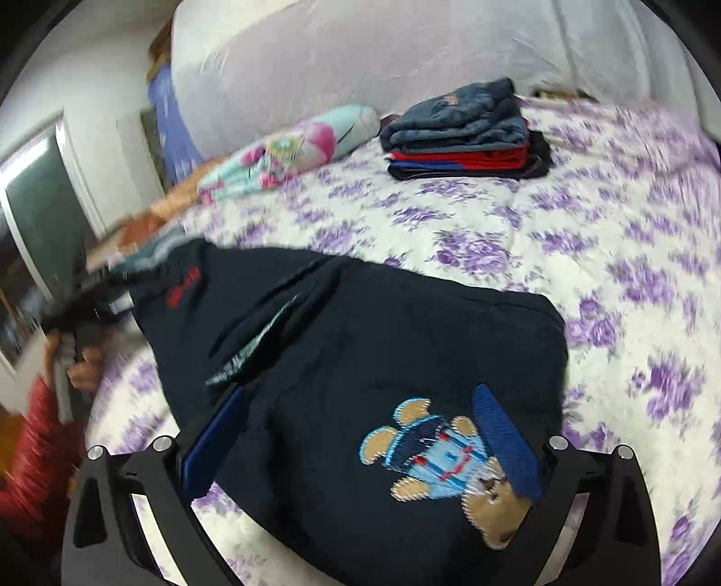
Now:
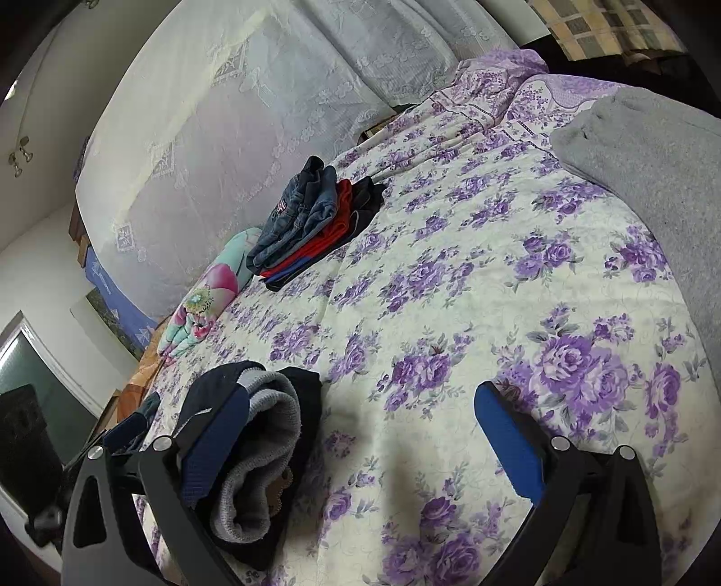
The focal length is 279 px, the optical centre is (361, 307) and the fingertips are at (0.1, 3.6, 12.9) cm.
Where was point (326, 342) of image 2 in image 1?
[546, 285]
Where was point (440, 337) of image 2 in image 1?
[683, 361]
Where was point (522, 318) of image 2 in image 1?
out of view
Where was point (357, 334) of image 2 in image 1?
[597, 302]
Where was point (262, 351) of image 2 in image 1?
[409, 241]
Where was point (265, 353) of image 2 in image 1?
[419, 246]
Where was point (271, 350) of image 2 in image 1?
[435, 247]
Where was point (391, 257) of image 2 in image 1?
[605, 235]
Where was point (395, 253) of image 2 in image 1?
[608, 234]
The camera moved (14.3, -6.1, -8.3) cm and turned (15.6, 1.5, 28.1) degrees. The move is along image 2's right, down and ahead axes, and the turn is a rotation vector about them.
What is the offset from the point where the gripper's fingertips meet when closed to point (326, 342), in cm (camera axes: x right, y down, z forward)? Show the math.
Match in image 1: (546, 285)
Lens distortion: too large to triangulate
Depth by eye: about 25.4 cm
Right of the camera = (x - centre x) * depth / focal length = (326 - 361) * 25.4 / 279 = -3.2 cm
Down from the camera = (y - centre y) * depth / focal length = (342 - 307) * 25.4 / 279 = 3.2 cm
Offset = (right, down, depth) - fingertips = (-3.2, 3.2, 25.4) - (0.1, 3.6, 12.9) = (-3.3, -0.4, 12.5) cm
Between the fingers? no
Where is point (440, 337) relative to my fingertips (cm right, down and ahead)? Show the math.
Match in image 1: (683, 361)
Lens distortion: too large to triangulate
Depth by eye: about 16.2 cm
Right of the camera = (x - centre x) * depth / focal length = (440 - 361) * 16.2 / 279 = 4.6 cm
Down from the camera = (y - centre y) * depth / focal length = (337 - 307) * 16.2 / 279 = 1.7 cm
Offset = (right, down, depth) - fingertips = (4.6, 1.7, 16.2) - (0.1, 3.6, 12.9) = (4.5, -1.9, 3.3) cm
Between the fingers? no
